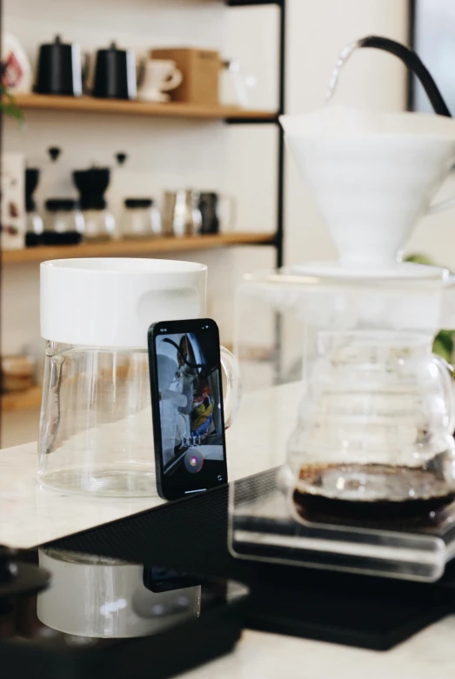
please estimate depth for the cardboard box @ (194,74)

Looking through the camera, the cardboard box @ (194,74) is about 3.87 metres away.

please estimate depth for the white lid on jar @ (117,299)

Looking through the camera, the white lid on jar @ (117,299) is about 1.39 metres away.

please estimate depth for point (319,398)

Looking through the camera, point (319,398) is about 1.23 metres away.

please estimate depth for the smartphone @ (186,407)

Looking through the camera, the smartphone @ (186,407) is about 1.40 metres away.

please estimate depth for the glass pitcher @ (109,369)

Looking through the camera, the glass pitcher @ (109,369) is about 1.41 metres away.

please estimate depth for point (122,168)

Looking through the camera, point (122,168) is about 3.94 metres away.

In this picture, how far from the camera is point (78,561)?

The photo places point (78,561) at a depth of 1.21 metres.

Straight-line distance, the cardboard box @ (194,74) to the smartphone @ (186,407)?

Going straight from the cardboard box @ (194,74) to the smartphone @ (186,407) covers 2.56 metres.

